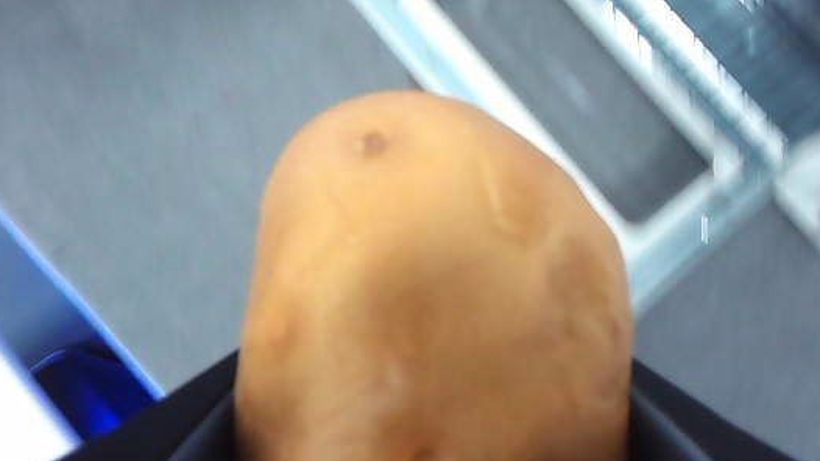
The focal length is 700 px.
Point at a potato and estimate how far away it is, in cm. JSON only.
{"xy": [437, 346], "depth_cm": 8.2}
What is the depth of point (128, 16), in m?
0.473
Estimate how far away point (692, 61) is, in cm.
48.3
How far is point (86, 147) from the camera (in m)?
0.447
